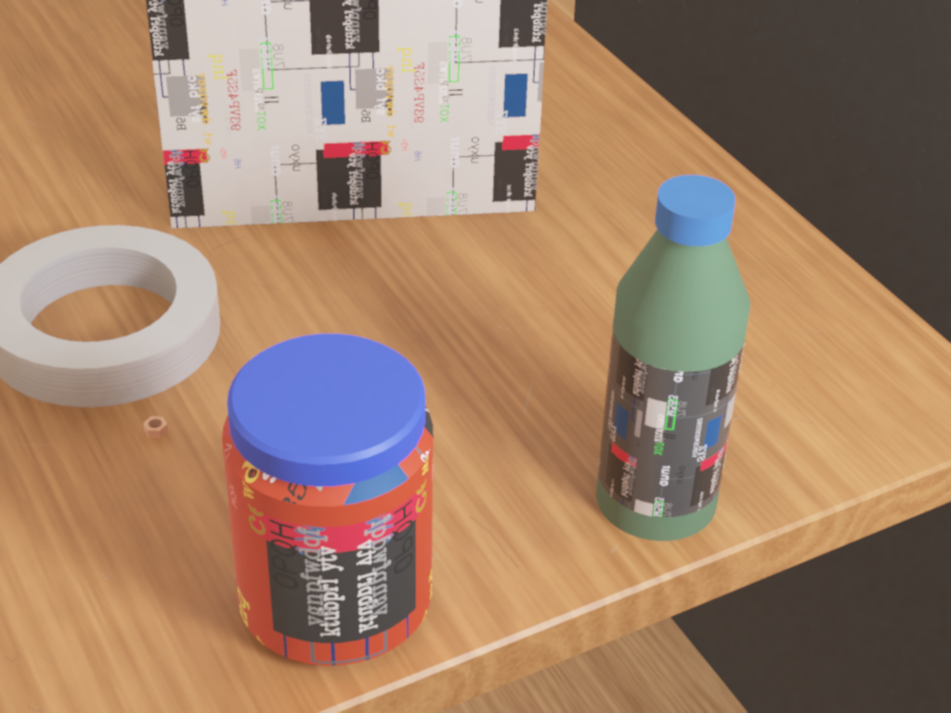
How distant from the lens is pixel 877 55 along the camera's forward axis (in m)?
1.103

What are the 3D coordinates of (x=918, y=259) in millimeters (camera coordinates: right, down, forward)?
(302, -66, 1127)

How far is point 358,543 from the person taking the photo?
0.617 meters

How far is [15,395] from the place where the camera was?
78.7cm

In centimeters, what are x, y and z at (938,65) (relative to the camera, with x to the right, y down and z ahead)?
(29.5, -18.6, 105.3)

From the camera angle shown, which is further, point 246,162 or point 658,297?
point 246,162

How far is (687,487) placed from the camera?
705 mm

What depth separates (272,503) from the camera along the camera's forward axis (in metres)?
0.606

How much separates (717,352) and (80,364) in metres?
0.301

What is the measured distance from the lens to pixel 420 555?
0.650m

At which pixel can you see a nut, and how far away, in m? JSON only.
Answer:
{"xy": [155, 423], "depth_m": 0.771}

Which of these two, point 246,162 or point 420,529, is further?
point 246,162

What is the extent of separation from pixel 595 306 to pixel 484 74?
0.438ft

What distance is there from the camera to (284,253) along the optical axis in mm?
880

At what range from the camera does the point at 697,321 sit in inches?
25.55

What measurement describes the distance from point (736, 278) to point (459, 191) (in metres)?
0.275

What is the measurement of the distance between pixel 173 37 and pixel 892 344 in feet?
1.285
